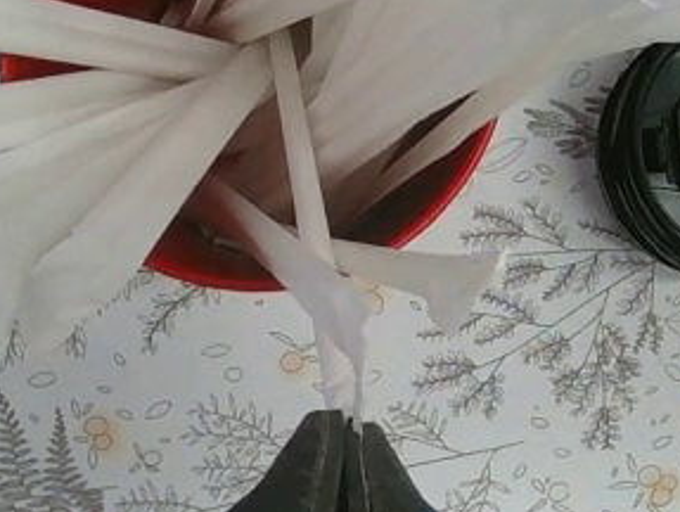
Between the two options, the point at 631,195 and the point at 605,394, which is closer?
the point at 631,195

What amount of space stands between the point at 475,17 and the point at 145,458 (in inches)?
10.23

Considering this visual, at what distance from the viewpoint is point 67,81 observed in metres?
0.185

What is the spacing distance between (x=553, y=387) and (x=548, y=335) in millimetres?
21

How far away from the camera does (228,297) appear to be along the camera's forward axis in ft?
1.150

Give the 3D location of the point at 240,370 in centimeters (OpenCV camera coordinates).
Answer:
(-3.8, 4.4, 35.2)

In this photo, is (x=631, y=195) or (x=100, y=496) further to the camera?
(x=100, y=496)

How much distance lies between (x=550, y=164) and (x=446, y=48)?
215 mm

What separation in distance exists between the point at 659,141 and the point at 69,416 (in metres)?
0.236

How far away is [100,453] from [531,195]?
19.1 cm

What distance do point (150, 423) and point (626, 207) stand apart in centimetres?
19.2

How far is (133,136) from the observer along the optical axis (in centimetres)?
18.7

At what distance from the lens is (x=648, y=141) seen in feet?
1.042

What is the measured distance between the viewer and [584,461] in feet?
1.175

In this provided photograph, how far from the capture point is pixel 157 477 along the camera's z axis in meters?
0.353

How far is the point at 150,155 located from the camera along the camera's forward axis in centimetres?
18.4

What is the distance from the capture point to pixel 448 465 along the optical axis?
0.357m

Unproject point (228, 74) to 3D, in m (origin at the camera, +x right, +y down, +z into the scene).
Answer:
(-0.023, -0.037, 0.197)

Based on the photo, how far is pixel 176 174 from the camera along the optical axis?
7.20 inches

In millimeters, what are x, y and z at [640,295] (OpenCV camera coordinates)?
(116, 15, 356)
